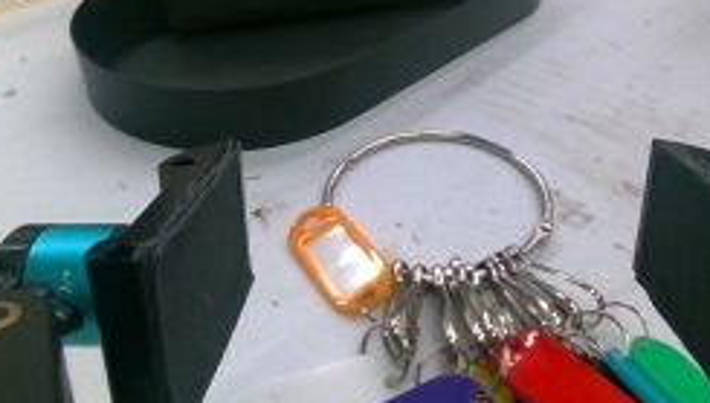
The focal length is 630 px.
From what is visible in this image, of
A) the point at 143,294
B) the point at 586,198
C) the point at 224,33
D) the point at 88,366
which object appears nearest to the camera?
the point at 143,294

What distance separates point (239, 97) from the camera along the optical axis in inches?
9.83

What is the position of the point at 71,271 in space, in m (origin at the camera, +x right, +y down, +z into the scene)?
(-0.036, 0.009, 0.082)

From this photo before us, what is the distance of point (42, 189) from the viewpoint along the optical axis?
0.251m

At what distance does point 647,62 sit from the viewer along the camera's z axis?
32.3cm

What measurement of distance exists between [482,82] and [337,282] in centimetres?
14.8

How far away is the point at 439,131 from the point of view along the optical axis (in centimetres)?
27.5

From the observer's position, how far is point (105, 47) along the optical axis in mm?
328

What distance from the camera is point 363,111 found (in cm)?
28.7

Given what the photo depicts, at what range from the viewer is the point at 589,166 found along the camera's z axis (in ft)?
0.842

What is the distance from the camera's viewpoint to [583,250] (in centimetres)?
22.0

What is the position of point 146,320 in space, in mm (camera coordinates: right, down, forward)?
(-24, 13, 74)

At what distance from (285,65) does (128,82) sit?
0.090 m

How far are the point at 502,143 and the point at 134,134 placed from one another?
159 millimetres

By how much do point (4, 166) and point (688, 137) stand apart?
0.292 m

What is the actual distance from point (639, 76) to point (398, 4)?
14.4cm

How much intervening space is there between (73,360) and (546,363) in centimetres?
13.6

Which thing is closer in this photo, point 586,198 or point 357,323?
point 357,323

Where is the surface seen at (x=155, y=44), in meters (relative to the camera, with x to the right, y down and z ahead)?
(-0.107, -0.085, 0.342)

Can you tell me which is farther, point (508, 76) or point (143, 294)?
point (508, 76)

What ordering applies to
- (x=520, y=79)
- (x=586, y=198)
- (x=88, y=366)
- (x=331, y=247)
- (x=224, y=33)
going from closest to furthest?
(x=88, y=366) → (x=331, y=247) → (x=586, y=198) → (x=520, y=79) → (x=224, y=33)

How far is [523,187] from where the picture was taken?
9.76 inches

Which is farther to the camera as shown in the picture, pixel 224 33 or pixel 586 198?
pixel 224 33
